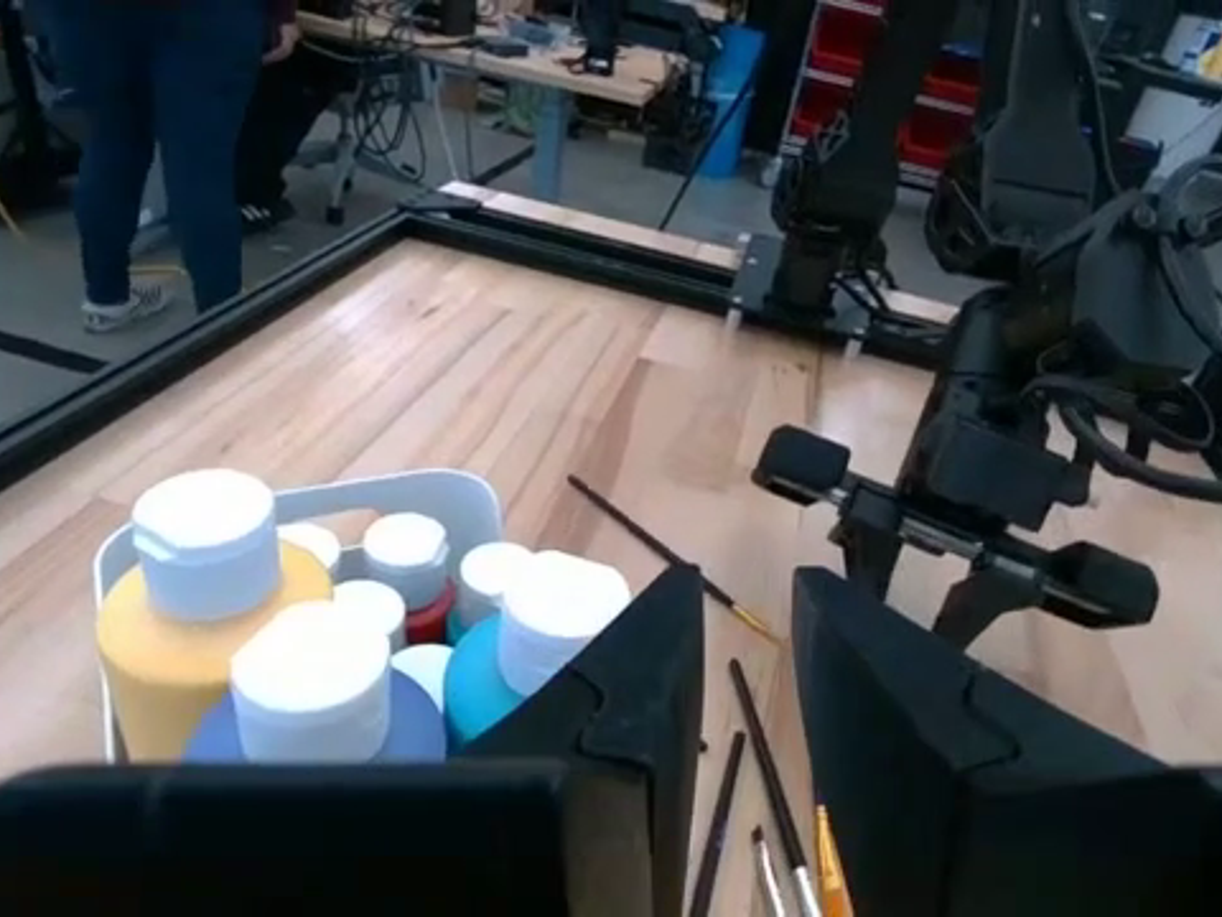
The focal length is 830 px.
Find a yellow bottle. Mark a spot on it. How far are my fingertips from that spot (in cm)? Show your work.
Where the fingertips would meet: at (752, 610), depth ≈ 11.0 cm
Yellow bottle: at (220, 574), depth ≈ 17.2 cm
Ahead = object depth - fingertip depth = 17.2 - 11.0 = 6.2 cm
Right of the fingertips ≈ -10.6 cm
Down from the fingertips ≈ 0.4 cm
Distance = √(ahead² + right² + down²) = √(6.2² + (-10.6)² + 0.4²) = 12.3 cm
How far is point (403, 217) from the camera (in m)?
0.743
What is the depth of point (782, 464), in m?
0.379
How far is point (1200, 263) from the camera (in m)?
0.332
